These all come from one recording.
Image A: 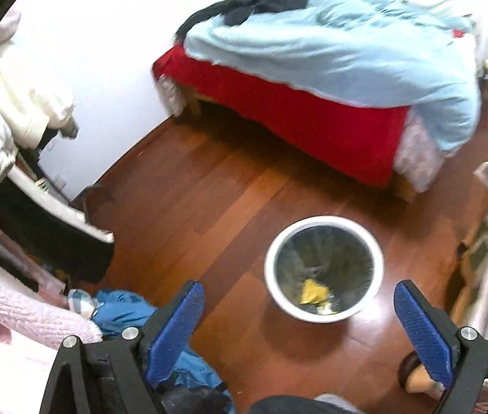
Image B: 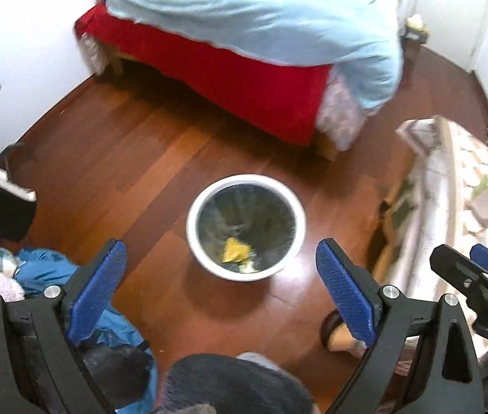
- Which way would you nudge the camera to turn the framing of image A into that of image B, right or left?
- Right
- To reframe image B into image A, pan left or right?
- Left
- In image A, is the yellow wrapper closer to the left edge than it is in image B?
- No
